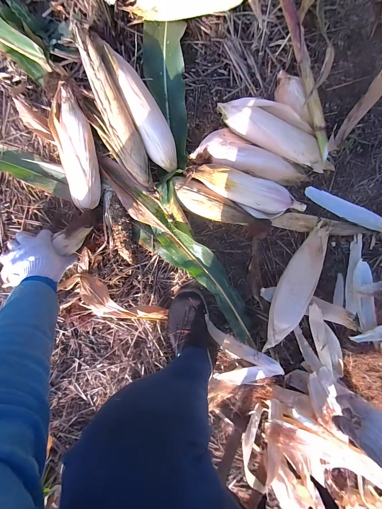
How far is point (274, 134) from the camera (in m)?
0.47
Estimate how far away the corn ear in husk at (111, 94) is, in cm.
46.0
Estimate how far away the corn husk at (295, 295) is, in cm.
53.6
